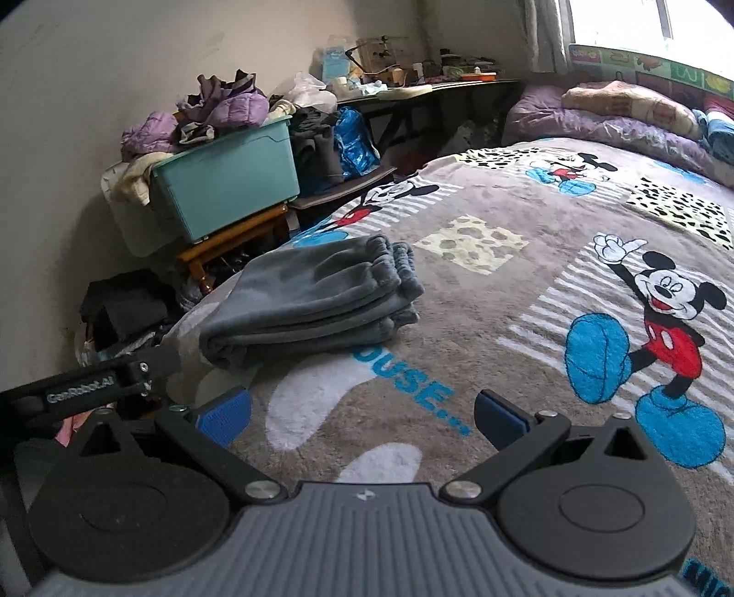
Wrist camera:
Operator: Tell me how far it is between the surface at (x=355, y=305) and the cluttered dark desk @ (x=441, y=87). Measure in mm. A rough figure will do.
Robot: Close to 1226 millimeters.
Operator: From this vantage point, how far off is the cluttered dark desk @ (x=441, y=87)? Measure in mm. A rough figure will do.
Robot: It's roughly 1128 millimeters from the lens.
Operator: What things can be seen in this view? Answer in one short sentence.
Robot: There is a bed with a cartoon cover, a folded grey cloth, a teal bin full of clothes, a cluttered desk, pillows, a window with a curtain, and the gripper.
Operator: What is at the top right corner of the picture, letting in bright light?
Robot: A window
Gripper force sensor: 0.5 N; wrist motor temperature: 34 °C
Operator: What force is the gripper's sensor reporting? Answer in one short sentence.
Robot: The gripper force sensor reads 0.5 N.
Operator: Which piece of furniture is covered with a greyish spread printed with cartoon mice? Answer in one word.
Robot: Bed
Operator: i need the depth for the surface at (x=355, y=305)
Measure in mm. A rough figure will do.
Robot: 341 millimeters, roughly.
